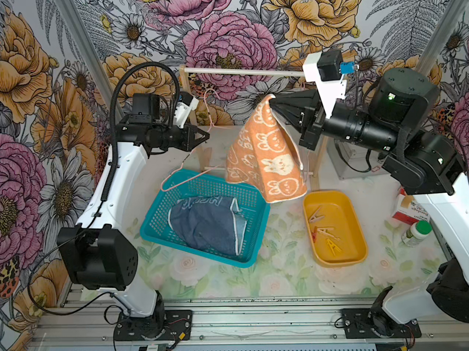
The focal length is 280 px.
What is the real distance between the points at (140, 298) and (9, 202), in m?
0.395
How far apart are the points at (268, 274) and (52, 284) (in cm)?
62.9
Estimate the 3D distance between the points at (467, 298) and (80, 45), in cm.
117.9
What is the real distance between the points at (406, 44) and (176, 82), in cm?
82.6
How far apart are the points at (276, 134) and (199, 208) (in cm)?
51.3
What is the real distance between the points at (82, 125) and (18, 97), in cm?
27.2
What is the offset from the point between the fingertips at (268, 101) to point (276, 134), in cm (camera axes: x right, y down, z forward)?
1.7, 5.4, 3.0
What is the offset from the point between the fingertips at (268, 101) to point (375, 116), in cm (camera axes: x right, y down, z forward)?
14.0, 3.8, -8.9
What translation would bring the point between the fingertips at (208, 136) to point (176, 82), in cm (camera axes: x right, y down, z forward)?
-5.8, -12.2, -12.4
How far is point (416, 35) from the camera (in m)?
0.970
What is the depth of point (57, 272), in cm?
83.4
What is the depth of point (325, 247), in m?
0.884
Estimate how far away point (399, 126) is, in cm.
37.8
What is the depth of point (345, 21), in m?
0.923
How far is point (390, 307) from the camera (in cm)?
62.5
